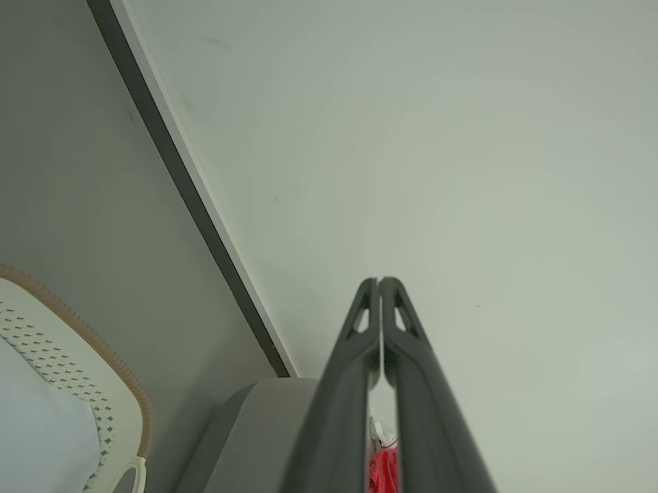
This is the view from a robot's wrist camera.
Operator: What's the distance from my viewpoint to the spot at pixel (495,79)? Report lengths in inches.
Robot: 20.7 in
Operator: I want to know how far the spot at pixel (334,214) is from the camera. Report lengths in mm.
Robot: 716 mm
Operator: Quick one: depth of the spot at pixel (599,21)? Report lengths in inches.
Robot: 17.9 in
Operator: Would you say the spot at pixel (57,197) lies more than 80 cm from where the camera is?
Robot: no
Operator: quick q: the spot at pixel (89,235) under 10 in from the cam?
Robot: no
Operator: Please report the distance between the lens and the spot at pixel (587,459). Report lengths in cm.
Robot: 100.8 cm
